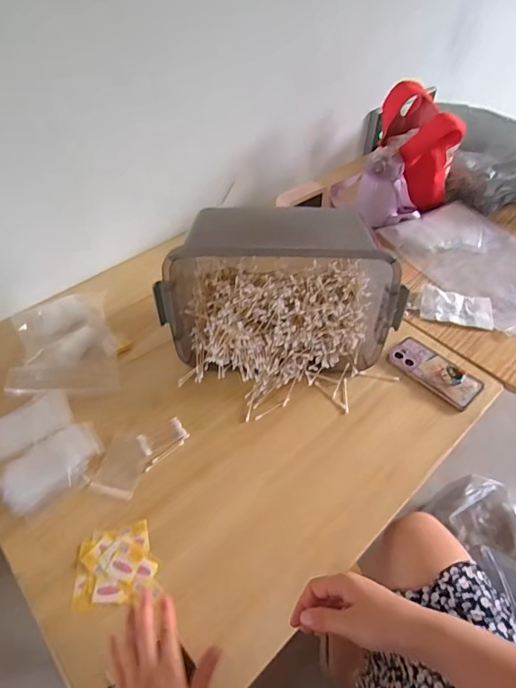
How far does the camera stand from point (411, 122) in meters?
1.092

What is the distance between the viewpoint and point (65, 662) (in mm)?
496

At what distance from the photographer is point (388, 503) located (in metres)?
0.633

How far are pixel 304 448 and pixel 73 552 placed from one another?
1.196ft

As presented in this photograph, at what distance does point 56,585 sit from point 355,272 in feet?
2.226

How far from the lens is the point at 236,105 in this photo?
1.063 meters

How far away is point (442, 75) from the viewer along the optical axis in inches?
61.47

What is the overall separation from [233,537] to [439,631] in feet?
1.136

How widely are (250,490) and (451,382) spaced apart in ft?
1.286

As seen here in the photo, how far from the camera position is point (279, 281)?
2.521 feet

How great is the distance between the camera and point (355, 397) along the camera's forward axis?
73.0cm

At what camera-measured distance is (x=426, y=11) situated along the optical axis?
1.520 metres

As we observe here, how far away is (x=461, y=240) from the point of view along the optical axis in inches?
40.56

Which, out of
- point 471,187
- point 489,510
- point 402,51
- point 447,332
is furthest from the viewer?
point 402,51

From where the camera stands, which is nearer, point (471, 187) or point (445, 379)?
point (445, 379)

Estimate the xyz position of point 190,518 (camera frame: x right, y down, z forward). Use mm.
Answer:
(-103, 267, 647)

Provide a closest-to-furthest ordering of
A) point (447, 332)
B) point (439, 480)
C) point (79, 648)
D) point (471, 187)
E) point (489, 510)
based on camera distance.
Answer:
point (79, 648)
point (447, 332)
point (489, 510)
point (471, 187)
point (439, 480)

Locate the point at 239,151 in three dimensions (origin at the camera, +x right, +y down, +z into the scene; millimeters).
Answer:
(-48, -505, 1109)

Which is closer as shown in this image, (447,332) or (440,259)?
(447,332)

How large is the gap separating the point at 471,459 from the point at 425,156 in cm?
90.0

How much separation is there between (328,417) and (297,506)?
150 mm

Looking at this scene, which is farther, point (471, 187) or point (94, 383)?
point (471, 187)

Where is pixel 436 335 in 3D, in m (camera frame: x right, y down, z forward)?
(0.351, -0.017, 0.832)
